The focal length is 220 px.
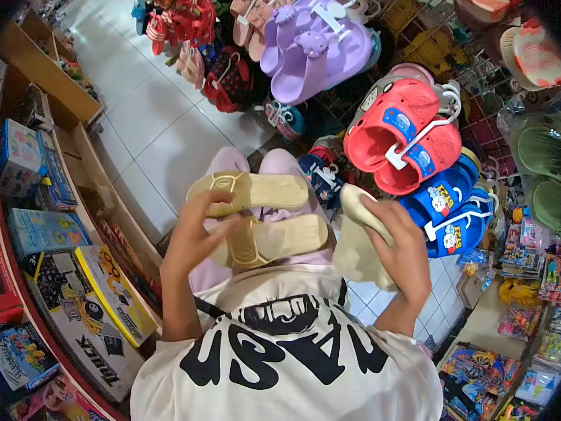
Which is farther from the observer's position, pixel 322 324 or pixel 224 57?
pixel 224 57

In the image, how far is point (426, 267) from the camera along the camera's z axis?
0.228 meters

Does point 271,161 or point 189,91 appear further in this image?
point 189,91

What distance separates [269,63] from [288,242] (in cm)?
38.0

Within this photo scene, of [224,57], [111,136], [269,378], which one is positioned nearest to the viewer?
[269,378]

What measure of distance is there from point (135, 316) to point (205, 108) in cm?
95.1

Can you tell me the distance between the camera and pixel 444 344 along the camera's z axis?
1.121m

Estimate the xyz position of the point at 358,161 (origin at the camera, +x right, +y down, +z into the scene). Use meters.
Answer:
(0.129, -0.081, 0.333)

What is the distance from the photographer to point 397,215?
23.9cm

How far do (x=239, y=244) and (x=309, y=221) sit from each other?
0.146 meters

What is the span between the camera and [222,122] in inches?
37.73

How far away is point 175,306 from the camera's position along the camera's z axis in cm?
26.3

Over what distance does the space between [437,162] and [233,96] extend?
0.673m

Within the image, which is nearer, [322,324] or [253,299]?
[322,324]

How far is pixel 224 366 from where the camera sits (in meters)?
0.173

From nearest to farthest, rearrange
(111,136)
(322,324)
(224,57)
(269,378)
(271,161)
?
1. (269,378)
2. (322,324)
3. (271,161)
4. (224,57)
5. (111,136)

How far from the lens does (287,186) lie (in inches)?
17.18

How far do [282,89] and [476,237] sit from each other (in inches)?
19.87

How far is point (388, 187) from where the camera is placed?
361 millimetres

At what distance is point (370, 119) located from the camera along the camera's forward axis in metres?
0.283

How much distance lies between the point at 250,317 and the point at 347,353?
0.512 ft

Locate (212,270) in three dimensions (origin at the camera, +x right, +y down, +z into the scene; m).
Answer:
(-0.132, 0.115, 0.394)

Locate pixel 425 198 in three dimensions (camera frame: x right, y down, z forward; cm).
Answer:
(26.5, -2.4, 33.0)
